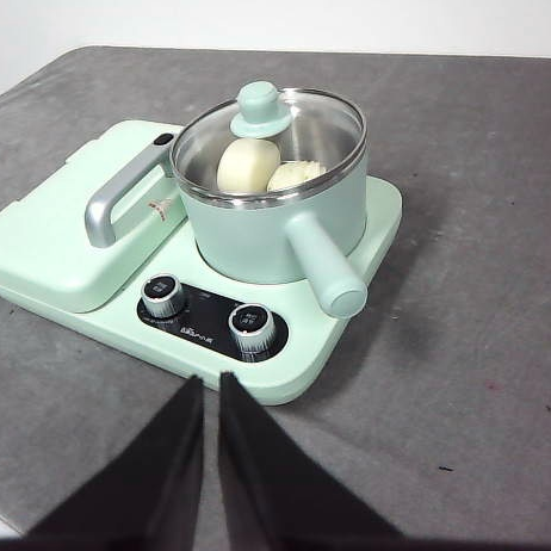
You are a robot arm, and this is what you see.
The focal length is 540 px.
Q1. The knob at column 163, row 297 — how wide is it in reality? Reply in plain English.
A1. That'd be about 33 millimetres.

